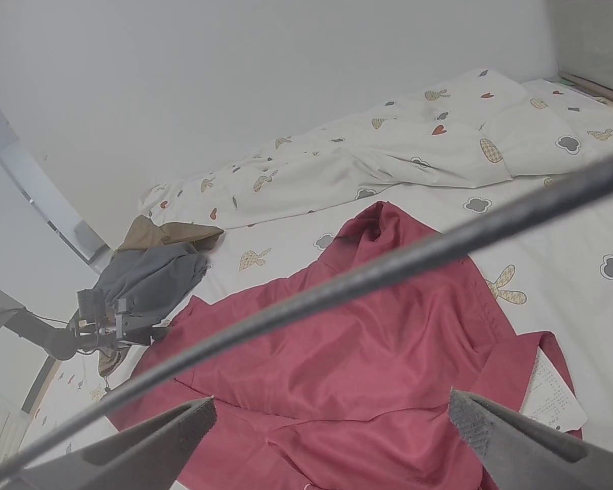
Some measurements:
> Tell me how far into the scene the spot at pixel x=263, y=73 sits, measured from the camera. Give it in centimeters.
92.4 cm.
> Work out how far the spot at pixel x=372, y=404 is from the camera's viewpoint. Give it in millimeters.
The depth is 224 mm.
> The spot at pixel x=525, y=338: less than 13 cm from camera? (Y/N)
N
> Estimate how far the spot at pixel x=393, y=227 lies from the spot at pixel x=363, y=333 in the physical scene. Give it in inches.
It comes to 5.7 in.
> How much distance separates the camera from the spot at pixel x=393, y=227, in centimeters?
About 34.2 cm from the camera.
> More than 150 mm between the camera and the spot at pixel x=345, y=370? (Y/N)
Y
